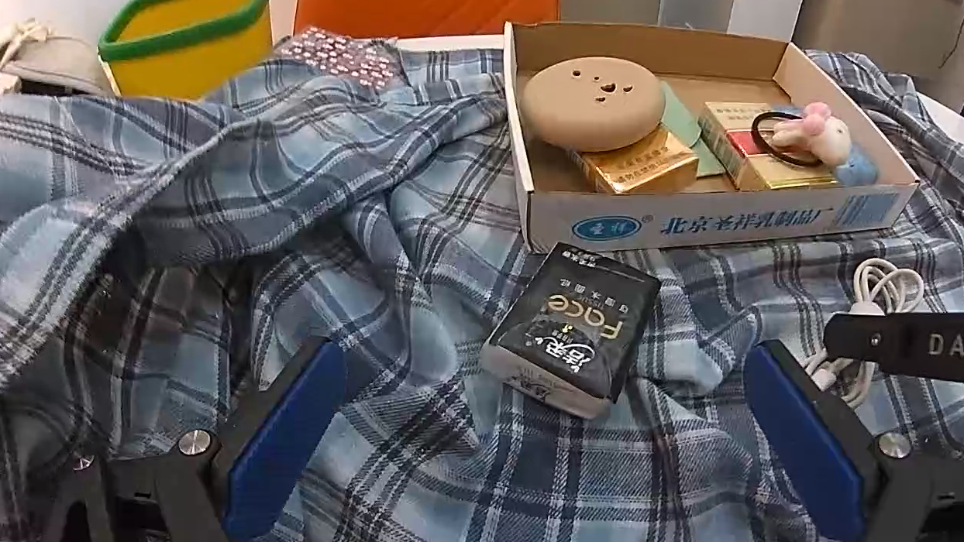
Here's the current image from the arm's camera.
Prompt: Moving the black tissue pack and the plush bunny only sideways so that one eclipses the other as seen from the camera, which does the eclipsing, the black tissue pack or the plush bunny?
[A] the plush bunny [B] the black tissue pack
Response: [B]

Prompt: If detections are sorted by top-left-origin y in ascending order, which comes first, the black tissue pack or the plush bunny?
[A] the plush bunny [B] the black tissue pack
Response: [A]

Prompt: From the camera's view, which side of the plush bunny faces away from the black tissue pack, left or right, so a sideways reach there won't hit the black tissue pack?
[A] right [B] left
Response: [A]

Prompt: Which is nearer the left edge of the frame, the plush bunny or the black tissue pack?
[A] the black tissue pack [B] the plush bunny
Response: [A]

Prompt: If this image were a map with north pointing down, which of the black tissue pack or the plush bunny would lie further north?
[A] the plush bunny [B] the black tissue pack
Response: [B]

